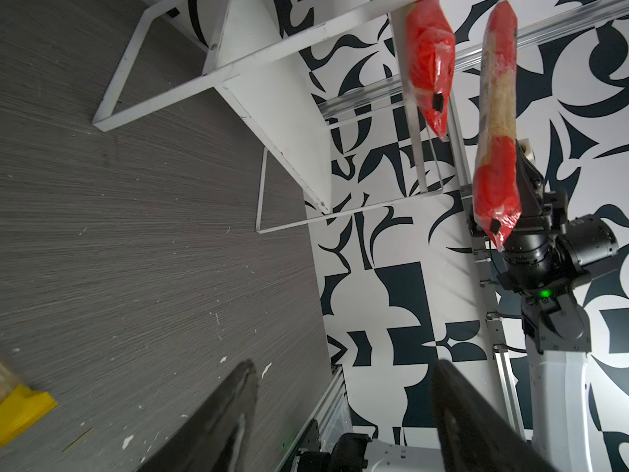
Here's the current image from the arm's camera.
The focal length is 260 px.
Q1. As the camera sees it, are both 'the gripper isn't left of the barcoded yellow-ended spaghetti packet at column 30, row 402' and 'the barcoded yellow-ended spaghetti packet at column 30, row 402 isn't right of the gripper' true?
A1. yes

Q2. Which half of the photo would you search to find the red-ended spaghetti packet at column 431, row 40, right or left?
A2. right

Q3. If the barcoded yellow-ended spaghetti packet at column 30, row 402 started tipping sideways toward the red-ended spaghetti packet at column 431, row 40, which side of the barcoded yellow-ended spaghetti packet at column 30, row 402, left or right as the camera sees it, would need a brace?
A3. right

